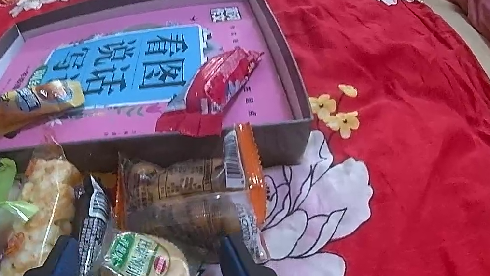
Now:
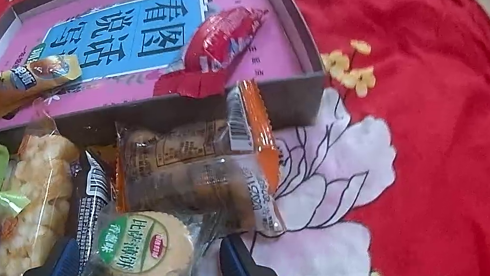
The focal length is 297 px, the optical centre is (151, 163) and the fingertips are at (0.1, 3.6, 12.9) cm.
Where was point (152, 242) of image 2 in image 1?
[156, 260]
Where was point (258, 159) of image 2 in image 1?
[248, 196]
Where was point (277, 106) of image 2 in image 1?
[267, 145]
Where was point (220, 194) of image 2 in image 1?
[214, 226]
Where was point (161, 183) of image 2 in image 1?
[162, 213]
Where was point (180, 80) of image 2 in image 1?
[181, 119]
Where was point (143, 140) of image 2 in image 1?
[145, 173]
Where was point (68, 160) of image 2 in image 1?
[73, 185]
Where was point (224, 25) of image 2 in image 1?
[223, 68]
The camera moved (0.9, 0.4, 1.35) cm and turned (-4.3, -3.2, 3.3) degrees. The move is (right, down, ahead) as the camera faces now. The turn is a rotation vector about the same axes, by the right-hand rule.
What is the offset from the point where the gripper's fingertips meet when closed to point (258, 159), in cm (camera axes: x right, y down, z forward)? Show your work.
Match in image 1: (248, 196)
Lens distortion: small
Corrected for the turn = (248, 196) rotated by (4.3, 3.2, -3.3) degrees = (267, 168)
Disparity in x = 267 - 258 = 9 px, too small to triangulate
Depth ~ 11.7 cm
Right of the camera ~ 4.4 cm
Down from the camera ~ -0.2 cm
Offset = (right, down, depth) - fingertips = (4.4, -0.2, 11.7) - (0.1, 3.6, 12.9) = (4.3, -3.8, -1.2) cm
Would the fingertips close on that exact spot? no
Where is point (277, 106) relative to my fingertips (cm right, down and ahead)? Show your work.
Match in image 1: (267, 145)
Lens distortion: too large to triangulate
Depth ~ 14.0 cm
Right of the camera ~ 6.4 cm
Down from the camera ~ -2.9 cm
Offset = (right, down, depth) - fingertips = (6.4, -2.9, 14.0) - (0.1, 3.6, 12.9) = (6.3, -6.5, 1.1) cm
Would the fingertips close on that exact spot? no
